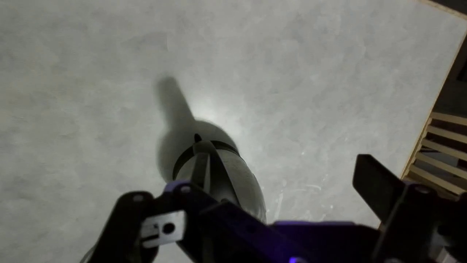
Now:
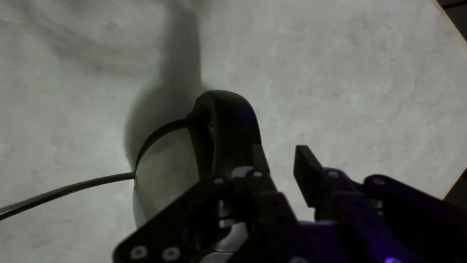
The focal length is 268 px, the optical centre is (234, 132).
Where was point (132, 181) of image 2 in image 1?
hidden
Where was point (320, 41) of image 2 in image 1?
[269, 52]
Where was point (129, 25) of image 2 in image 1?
[134, 104]
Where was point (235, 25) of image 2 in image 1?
[202, 71]
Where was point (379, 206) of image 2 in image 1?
on the gripper
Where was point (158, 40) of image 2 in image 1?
[155, 104]
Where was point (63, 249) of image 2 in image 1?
hidden
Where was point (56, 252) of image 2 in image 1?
hidden
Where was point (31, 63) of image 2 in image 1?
[89, 151]
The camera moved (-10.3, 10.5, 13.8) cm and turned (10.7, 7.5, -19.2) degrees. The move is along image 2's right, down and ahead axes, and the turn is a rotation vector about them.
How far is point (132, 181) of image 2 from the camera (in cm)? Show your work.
Match in image 1: hidden, so can't triangulate
Estimated depth ≈ 39.8 cm
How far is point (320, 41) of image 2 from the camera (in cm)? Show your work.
Match in image 1: (269, 52)
Lens distortion: small
Without the rotation = (269, 52) rotated by (-10.7, -7.5, 19.2) degrees = (249, 113)
Parallax in y = 113 - 41 = 72 px
Pixels from centre = 113 - 132 = -19 px
Depth = (focal length * move down - pixels from centre * move ahead) / parallax = (268 * 10.5 - (-19) * 13.8) / 72 = (2814 - (-262.2)) / 72 = 3076.2 / 72 = 42.7 cm
